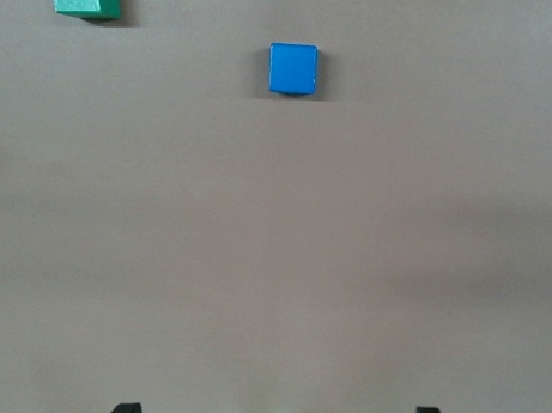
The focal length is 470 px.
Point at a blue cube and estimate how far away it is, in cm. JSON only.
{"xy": [293, 67], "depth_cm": 50.1}
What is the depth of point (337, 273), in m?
0.64
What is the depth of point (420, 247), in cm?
62.2
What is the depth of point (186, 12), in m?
0.53
